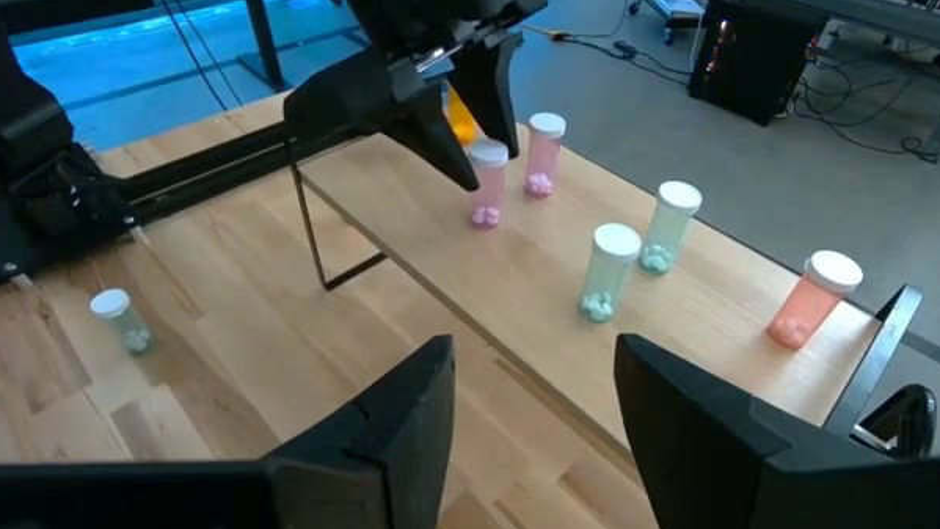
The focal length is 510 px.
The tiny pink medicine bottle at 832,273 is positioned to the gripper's right.
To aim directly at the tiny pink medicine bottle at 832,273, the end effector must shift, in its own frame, down.
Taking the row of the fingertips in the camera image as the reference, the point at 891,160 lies above it.
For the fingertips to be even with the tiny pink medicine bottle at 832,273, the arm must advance 16.1 centimetres.
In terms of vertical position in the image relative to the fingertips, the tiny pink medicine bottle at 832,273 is further up.
